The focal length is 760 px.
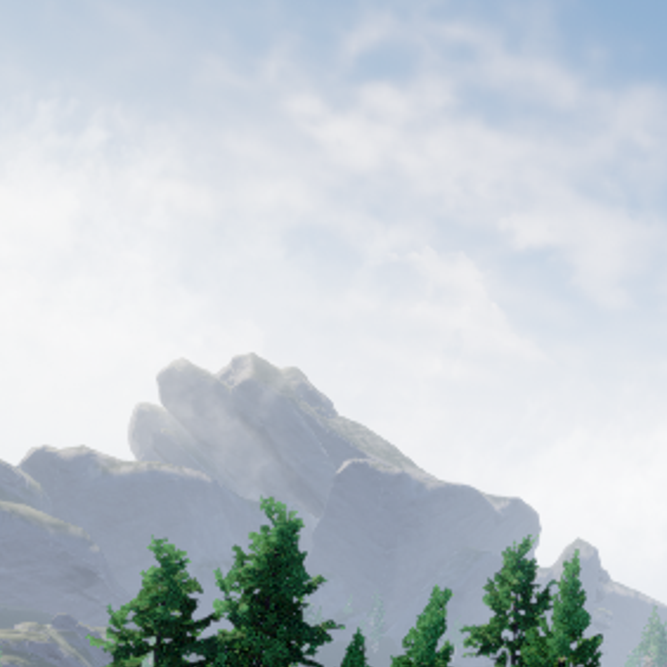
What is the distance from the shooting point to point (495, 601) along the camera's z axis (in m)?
32.3

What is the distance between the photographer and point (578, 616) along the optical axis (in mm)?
27542

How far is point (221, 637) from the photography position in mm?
27863

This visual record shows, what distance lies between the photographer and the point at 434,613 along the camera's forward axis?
24.5 m

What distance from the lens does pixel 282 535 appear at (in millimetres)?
28098

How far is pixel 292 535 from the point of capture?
28004 mm
